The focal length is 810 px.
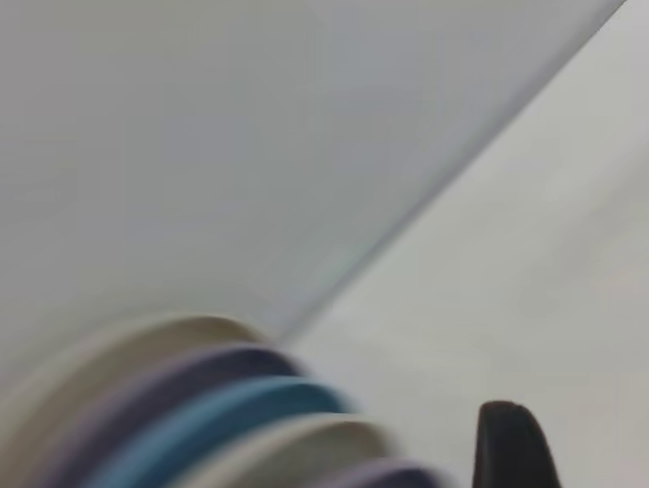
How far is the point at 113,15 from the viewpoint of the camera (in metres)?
0.34

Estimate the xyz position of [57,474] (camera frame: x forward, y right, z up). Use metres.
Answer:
(0.354, -0.115, -0.099)

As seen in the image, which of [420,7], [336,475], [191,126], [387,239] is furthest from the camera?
[387,239]

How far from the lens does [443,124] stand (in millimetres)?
585

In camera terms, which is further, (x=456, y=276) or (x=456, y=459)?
(x=456, y=276)

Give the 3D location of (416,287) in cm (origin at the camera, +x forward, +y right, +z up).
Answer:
(61.2, 6.9, -3.3)

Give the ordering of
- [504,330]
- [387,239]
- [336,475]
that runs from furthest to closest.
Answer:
[387,239] → [504,330] → [336,475]

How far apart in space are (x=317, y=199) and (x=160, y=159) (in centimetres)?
14.3

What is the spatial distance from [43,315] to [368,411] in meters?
0.24

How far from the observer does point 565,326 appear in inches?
22.30

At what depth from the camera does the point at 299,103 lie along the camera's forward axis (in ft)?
1.49

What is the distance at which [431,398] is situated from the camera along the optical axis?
55.5 centimetres

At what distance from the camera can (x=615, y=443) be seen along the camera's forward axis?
1.677 ft

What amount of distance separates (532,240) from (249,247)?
0.762 feet

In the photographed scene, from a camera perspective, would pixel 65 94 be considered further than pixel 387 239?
No

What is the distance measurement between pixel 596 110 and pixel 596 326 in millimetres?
204

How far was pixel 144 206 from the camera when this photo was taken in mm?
419

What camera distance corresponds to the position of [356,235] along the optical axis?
1.964ft

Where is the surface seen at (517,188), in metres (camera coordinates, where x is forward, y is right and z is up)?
(0.646, 0.153, 0.044)

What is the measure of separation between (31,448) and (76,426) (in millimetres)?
25

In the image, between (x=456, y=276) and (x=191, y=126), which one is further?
(x=456, y=276)

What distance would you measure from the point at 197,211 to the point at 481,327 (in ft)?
0.78

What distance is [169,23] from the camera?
0.36 metres
